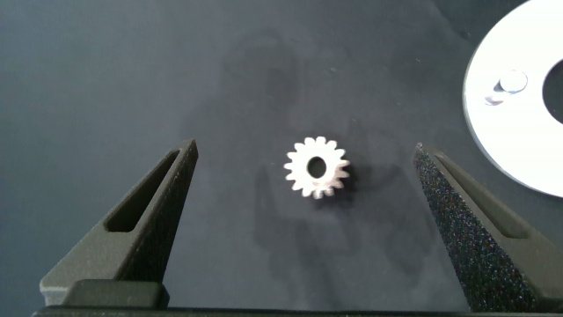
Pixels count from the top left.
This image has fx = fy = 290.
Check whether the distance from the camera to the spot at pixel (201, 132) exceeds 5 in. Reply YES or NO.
YES
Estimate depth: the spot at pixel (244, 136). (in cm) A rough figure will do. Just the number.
23
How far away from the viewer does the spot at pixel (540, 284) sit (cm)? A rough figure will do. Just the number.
6
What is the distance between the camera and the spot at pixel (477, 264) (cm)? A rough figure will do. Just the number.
8
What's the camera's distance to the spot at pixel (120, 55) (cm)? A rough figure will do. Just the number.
25
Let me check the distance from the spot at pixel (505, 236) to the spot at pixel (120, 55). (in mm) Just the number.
295
